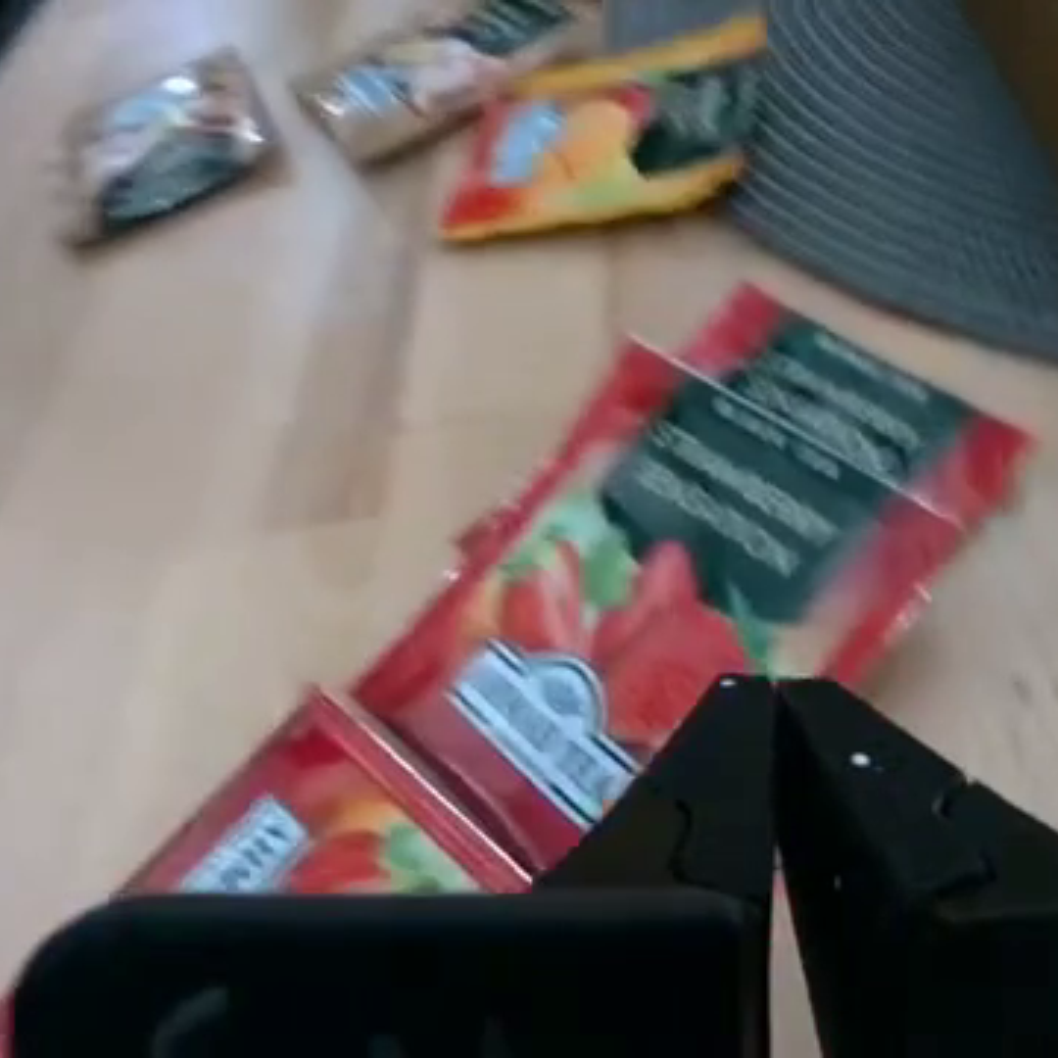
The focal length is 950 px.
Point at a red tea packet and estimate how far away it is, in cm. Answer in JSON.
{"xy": [703, 553], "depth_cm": 14.3}
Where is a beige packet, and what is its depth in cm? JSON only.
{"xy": [421, 74], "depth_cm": 26.4}
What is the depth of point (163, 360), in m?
0.221
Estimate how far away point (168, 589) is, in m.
0.179
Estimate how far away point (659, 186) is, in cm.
21.1
